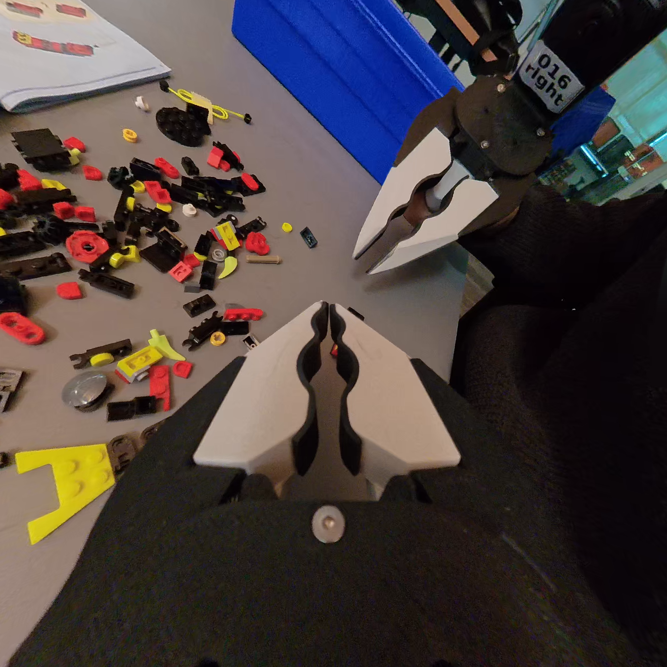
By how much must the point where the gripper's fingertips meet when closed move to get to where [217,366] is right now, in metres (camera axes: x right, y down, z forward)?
(-0.064, 0.033, 0.002)

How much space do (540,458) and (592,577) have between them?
59 mm

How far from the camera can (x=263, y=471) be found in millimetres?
64

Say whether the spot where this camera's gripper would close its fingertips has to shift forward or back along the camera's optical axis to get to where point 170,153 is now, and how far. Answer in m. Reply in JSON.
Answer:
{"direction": "forward", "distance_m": 0.048}

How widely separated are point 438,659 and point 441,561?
11 mm

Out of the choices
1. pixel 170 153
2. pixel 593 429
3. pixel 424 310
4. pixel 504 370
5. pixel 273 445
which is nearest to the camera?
pixel 273 445

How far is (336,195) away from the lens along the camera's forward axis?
294mm

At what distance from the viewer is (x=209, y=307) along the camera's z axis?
0.538ft

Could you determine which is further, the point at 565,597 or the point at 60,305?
the point at 60,305

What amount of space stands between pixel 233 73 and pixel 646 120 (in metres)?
6.543

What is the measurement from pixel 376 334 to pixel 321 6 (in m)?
0.353

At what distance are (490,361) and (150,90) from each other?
0.360m

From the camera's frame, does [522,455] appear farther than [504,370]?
No

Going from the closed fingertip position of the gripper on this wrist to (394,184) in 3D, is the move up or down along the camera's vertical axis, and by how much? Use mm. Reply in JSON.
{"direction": "up", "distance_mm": 84}

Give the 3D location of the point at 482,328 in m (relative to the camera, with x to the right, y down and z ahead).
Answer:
(0.160, -0.005, 0.301)

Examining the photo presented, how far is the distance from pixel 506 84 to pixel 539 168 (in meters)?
2.383

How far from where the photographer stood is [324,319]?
12.3cm

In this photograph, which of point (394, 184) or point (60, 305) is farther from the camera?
point (394, 184)

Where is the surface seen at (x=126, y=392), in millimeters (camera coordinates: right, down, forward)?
(-95, 27, 128)

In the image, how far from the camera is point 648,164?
3816mm

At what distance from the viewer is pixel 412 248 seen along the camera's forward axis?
18.7cm

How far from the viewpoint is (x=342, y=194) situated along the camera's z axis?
301 millimetres

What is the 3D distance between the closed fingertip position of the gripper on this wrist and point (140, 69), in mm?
246

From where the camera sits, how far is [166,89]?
0.730 feet

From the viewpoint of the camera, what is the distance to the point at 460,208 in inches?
7.46

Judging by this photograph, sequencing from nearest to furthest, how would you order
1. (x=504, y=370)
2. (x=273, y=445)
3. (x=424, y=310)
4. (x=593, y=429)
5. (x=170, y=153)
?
(x=273, y=445) < (x=593, y=429) < (x=170, y=153) < (x=504, y=370) < (x=424, y=310)

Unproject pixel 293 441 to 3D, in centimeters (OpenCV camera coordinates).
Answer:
(-1.0, 2.6, 6.9)
